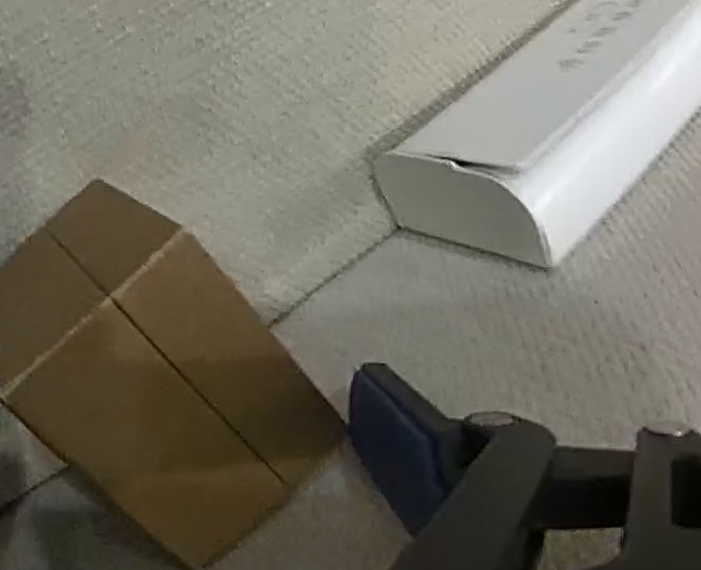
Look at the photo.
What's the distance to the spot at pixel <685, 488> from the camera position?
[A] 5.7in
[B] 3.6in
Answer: B
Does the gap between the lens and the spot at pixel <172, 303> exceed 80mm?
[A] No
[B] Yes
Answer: B
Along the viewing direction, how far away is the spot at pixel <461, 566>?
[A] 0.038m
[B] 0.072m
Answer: B
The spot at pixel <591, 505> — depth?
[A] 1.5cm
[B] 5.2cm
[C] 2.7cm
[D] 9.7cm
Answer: D
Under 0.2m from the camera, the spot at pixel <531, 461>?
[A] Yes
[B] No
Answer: A
